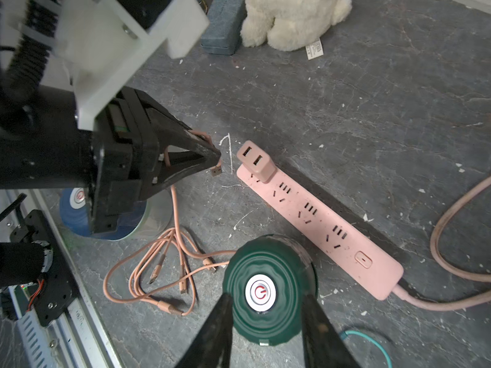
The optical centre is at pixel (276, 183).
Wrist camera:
**Estimate the position of the green grinder with respect to the gripper's fingertips: three numbers x, y, z in millimeters, camera axes x right, y down, z forward.**
(1, 20, 74)

**how far away is the pink power strip from the gripper's fingertips in x, y and z? use millimeters and camera axes x right, y down, z forward, measuring from the fingertips.**
(99, 24, 138)

**Work out the vector from the gripper's fingertips to the plug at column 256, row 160, giving x, y, z in millimeters along the camera axes x right, y down, z forward.**
(-16, -77, 147)

